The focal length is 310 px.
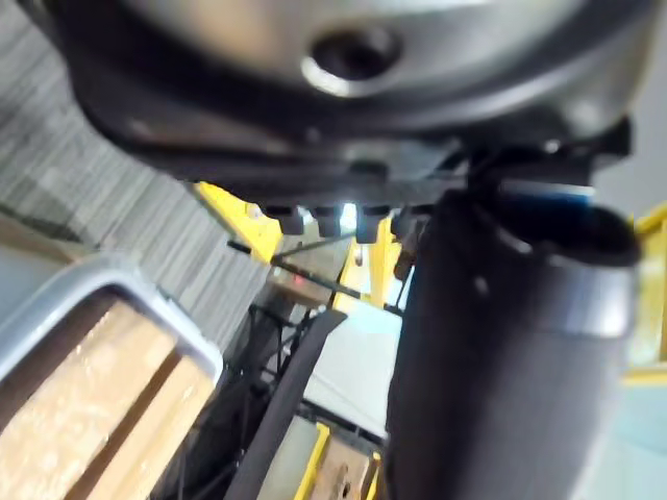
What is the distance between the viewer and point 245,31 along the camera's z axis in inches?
1.70

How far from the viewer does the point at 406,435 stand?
64 mm

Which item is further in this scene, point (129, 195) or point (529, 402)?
point (129, 195)

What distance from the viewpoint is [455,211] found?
56 millimetres

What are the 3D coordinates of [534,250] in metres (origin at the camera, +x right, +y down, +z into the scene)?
(0.026, -0.002, 0.044)

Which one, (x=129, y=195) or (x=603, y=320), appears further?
(x=129, y=195)

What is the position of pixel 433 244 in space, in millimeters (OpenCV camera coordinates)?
(17, -4, 63)

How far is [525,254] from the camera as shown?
1.76 inches

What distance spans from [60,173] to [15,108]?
0.538 ft

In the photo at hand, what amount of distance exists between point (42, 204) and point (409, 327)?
3.418ft

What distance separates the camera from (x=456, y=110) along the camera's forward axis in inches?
1.86

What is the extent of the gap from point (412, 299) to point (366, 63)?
0.150ft

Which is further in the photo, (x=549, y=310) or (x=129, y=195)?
(x=129, y=195)

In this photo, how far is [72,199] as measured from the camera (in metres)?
0.813

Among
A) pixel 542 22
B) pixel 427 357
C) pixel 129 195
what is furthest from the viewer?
pixel 129 195

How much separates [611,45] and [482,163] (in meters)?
0.022

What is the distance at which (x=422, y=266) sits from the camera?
0.215 feet

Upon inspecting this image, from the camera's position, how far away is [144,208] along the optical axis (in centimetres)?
102.4

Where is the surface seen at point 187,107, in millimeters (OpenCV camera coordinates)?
(-26, -26, 50)

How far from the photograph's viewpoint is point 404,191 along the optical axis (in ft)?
0.243

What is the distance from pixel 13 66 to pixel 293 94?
0.960 m

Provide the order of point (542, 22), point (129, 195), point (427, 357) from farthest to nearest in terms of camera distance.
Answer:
point (129, 195), point (427, 357), point (542, 22)
